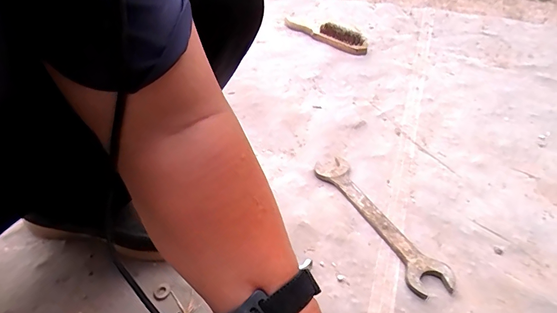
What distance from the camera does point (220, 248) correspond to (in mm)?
264

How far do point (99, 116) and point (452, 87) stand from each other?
2.541 feet

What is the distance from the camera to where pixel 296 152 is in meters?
0.713

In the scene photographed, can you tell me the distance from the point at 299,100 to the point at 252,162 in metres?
0.553

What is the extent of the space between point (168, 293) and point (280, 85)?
512mm

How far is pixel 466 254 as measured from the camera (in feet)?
1.783

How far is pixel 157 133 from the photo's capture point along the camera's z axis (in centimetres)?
25.7

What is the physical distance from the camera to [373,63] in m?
0.955

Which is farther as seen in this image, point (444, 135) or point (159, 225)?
point (444, 135)

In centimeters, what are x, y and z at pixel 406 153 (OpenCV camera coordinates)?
(22.4, -0.5, 69.6)

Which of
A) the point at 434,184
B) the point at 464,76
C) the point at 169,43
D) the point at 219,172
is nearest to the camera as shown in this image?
the point at 169,43

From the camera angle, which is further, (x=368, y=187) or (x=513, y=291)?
(x=368, y=187)

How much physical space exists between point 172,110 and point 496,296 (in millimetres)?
463

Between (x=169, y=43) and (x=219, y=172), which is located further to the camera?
(x=219, y=172)

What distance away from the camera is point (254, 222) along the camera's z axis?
0.274 m

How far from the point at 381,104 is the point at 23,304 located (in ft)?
2.201

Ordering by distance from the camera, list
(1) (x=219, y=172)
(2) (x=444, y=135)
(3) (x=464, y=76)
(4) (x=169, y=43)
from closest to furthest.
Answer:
(4) (x=169, y=43) < (1) (x=219, y=172) < (2) (x=444, y=135) < (3) (x=464, y=76)

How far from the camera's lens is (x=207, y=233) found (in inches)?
10.37

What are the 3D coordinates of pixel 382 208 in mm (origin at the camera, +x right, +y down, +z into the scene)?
(159, 79, 604)

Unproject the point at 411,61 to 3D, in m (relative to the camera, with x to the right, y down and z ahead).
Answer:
(0.311, -0.223, 0.928)

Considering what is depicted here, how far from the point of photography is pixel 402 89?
2.718 feet

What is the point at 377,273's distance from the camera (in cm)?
52.3

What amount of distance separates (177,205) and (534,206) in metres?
0.556
